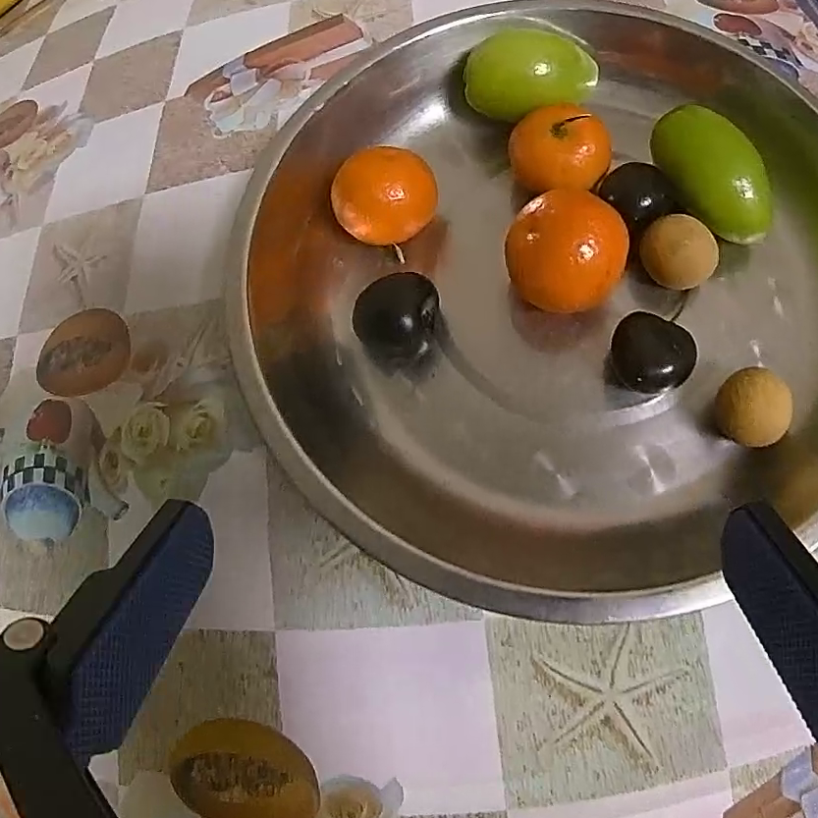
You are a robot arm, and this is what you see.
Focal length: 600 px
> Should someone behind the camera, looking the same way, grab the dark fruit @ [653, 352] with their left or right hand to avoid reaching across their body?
right
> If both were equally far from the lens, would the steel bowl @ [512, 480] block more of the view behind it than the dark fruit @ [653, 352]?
yes
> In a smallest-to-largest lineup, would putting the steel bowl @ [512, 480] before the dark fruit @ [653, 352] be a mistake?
yes
